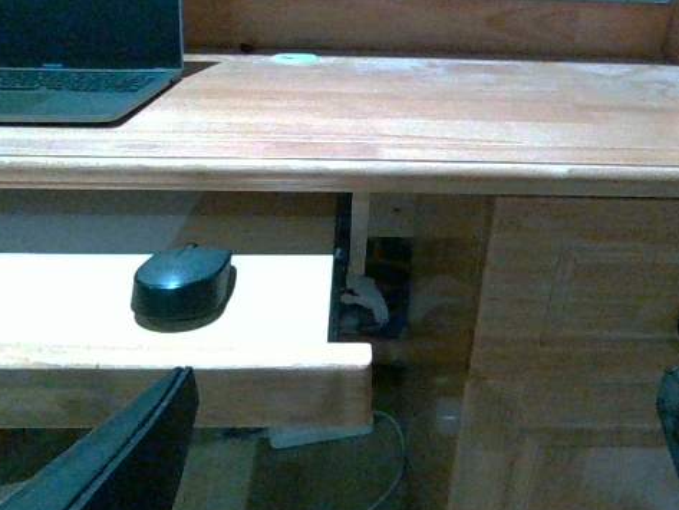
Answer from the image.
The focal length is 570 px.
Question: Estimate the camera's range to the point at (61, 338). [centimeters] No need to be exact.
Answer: 36 cm

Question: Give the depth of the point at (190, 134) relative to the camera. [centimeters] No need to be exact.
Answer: 49 cm

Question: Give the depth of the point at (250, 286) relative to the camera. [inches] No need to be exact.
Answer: 16 in

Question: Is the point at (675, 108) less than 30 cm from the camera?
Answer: no

